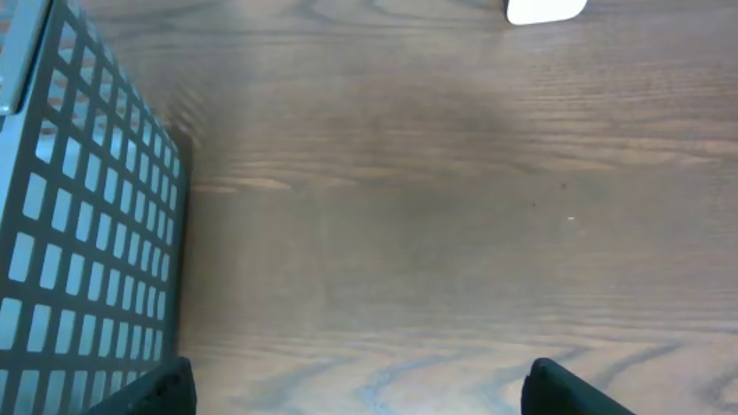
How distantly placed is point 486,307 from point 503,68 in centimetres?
27.3

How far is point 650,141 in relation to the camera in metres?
0.49

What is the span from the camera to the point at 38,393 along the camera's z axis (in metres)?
0.23

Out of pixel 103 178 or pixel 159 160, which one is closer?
pixel 103 178

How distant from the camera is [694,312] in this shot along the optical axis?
427 mm

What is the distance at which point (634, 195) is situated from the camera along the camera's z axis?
1.534ft

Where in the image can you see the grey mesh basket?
(60, 251)

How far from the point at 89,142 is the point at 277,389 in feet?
0.89

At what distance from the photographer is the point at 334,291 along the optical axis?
453 millimetres

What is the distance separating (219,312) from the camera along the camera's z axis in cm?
45.3

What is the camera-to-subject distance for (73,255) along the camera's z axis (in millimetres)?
277

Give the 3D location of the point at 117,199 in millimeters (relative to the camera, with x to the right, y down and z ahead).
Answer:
(-190, -6, 335)

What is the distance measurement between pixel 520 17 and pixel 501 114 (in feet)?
0.41

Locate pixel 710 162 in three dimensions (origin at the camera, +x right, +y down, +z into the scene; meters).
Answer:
(0.352, -0.046, 0.474)

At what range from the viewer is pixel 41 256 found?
0.24 meters

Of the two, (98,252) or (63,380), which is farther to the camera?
(98,252)

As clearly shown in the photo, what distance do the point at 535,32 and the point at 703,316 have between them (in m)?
0.35

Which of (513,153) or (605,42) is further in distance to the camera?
(605,42)
